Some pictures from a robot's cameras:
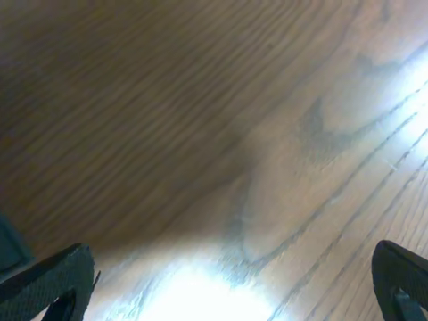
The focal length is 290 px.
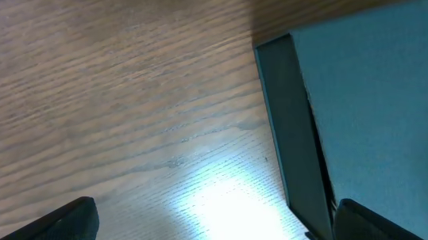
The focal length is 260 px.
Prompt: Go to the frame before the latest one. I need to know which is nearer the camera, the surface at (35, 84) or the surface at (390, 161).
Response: The surface at (35, 84).

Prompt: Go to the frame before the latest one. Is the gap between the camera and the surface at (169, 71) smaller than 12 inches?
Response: Yes.

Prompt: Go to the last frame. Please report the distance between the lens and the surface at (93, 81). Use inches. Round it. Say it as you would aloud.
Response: Nine inches.

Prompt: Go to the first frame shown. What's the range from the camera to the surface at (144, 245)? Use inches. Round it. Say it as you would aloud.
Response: Six inches.

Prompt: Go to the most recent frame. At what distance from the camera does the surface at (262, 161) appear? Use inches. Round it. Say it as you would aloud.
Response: Eleven inches.

